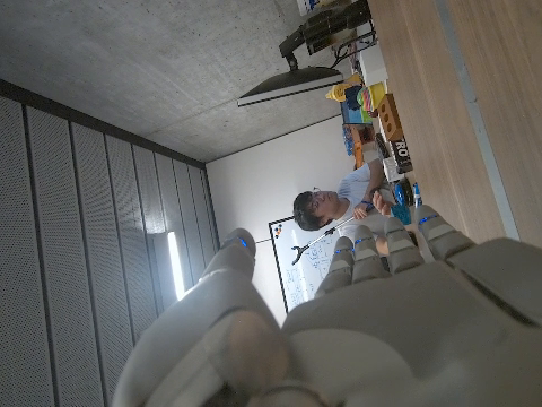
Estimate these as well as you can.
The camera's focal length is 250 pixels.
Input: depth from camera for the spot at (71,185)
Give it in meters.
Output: 1.51 meters
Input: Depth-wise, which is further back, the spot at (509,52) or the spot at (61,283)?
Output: the spot at (61,283)
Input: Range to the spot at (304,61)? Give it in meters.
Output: 1.67 meters
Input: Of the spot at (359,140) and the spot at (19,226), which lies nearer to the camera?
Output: the spot at (19,226)
